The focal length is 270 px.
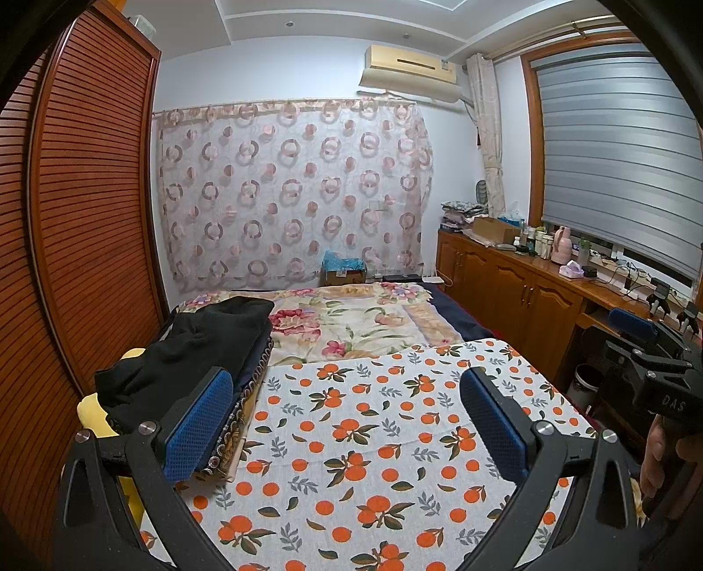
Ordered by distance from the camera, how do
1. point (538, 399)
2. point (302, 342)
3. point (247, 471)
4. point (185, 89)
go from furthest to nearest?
point (185, 89), point (302, 342), point (538, 399), point (247, 471)

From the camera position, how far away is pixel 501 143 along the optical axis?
1.796m

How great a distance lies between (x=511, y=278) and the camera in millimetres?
1480

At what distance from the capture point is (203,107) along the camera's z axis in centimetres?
166.6

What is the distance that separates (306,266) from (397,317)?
1214 millimetres

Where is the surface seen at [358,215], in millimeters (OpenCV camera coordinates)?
(118, -655, 2174)

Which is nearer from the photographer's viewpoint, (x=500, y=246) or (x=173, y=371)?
(x=173, y=371)

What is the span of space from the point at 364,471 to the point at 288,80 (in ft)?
8.275

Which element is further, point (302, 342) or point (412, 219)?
point (412, 219)

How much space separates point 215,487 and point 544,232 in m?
2.099

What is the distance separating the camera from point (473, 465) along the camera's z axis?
0.901 feet

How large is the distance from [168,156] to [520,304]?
2.879m

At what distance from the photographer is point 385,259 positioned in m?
2.318

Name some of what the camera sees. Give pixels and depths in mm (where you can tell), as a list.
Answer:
- floral blanket [352, 325]: 1157 mm
- slatted wooden wardrobe [88, 198]
- orange-print cloth [374, 439]: 333 mm

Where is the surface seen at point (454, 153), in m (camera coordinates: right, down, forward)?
(1.008, -1.306, 2.118)

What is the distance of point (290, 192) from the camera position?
6.684 ft

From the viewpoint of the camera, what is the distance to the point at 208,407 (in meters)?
0.085

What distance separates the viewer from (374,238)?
2.249 meters
